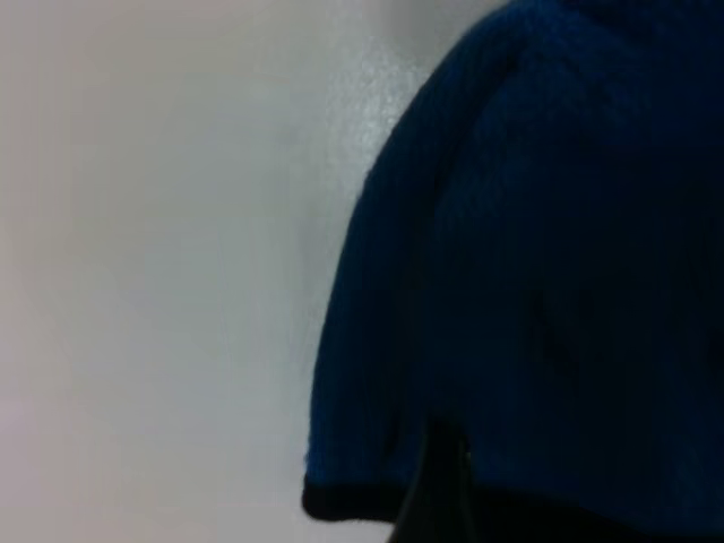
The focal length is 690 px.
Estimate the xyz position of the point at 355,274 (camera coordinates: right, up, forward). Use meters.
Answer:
(0.000, 0.001, 0.161)

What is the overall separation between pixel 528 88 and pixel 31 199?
119mm

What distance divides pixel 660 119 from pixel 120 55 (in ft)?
0.389

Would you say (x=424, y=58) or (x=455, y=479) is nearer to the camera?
(x=455, y=479)

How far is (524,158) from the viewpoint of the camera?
0.150 meters

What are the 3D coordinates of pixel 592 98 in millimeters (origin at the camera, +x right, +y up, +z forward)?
(49, 37, 145)

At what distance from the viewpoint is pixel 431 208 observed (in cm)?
15.7

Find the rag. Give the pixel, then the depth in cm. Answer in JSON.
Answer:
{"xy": [543, 284], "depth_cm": 15.7}

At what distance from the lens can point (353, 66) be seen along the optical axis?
0.511 ft

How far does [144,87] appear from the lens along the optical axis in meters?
0.159

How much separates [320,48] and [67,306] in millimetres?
89

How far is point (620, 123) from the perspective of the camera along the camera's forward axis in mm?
145

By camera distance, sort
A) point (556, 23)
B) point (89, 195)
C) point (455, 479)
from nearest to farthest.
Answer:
point (455, 479) → point (556, 23) → point (89, 195)

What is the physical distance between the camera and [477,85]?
15.0cm

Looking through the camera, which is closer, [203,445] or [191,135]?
[191,135]

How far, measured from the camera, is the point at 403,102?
157mm

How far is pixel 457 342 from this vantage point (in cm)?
16.2

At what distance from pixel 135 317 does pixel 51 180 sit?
0.126 ft
